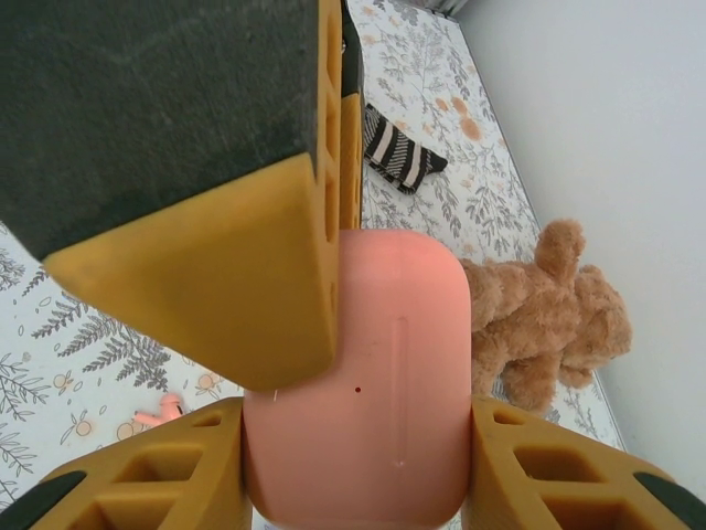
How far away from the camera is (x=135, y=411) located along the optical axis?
0.290 m

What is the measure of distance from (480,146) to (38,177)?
64.2cm

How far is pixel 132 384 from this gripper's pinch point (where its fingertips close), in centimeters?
26.0

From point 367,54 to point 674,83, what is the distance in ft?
1.247

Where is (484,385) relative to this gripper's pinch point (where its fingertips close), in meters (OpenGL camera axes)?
(0.112, -0.071, -0.281)

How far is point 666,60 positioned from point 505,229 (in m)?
0.278

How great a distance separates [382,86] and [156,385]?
0.447 meters

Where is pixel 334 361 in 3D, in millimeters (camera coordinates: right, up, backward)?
(-3, -18, -78)

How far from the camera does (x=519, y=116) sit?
708 millimetres

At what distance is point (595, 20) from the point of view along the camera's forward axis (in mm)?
604

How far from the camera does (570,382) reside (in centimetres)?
52.1

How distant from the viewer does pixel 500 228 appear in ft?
1.904

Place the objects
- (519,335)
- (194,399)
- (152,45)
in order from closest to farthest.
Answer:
(152,45) < (194,399) < (519,335)

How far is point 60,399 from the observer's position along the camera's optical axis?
0.274 metres

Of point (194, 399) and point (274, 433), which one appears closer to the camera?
point (274, 433)

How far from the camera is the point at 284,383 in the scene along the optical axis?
3.01 inches

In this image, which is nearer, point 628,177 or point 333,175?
point 333,175

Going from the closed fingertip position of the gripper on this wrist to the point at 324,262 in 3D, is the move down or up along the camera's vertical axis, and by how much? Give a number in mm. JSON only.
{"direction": "up", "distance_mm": 34}

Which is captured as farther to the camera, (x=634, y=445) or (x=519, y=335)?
(x=634, y=445)

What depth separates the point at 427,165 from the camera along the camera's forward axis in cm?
53.1

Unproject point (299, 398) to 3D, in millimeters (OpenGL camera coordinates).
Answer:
(-10, -24, -78)

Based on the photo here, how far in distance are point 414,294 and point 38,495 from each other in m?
0.063

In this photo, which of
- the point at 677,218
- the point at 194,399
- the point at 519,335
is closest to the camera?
the point at 194,399

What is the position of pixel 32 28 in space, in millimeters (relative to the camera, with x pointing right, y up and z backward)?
(-33, 24, -45)

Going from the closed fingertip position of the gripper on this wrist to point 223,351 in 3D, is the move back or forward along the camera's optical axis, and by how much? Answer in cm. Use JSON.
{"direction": "back", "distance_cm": 2.9}

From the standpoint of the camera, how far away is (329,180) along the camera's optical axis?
2.69 inches

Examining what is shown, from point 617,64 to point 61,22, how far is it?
70.2cm
